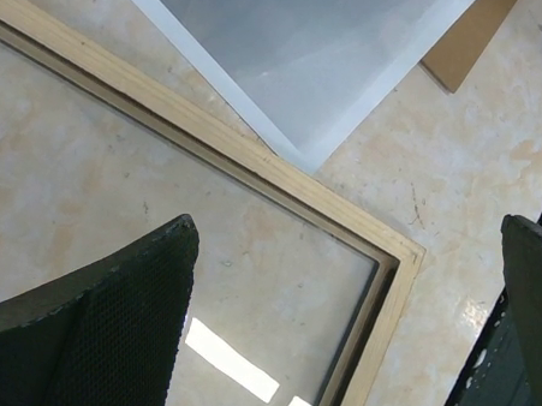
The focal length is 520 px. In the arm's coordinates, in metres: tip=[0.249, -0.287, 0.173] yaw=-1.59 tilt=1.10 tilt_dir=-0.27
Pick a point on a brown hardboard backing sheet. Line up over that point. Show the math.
Brown hardboard backing sheet: pixel (448, 60)
Going straight down, the gripper lands at: (225, 240)
Gap right in the image ≈ 0.156 m
Gap up in the image ≈ 0.131 m
Image right, in the arm's axes = (cos(yaw), sin(yaw)) = (cos(-1.59), sin(-1.59)) = (-0.019, -1.000)
Image up, in the arm's axes = (-sin(yaw), cos(yaw)) = (1.000, -0.019)
Move = gap right × image right + gap up × image up = 0.156 × (-0.019, -1.000) + 0.131 × (1.000, -0.019) = (0.128, -0.158) m
Target = tip + move = (0.249, -0.287) + (0.128, -0.158) = (0.377, -0.445) m
Distance to move = √(0.128² + (-0.158)²) = 0.203 m
Already lined up (within 0.02 m)? 0.203 ≥ 0.02, so no
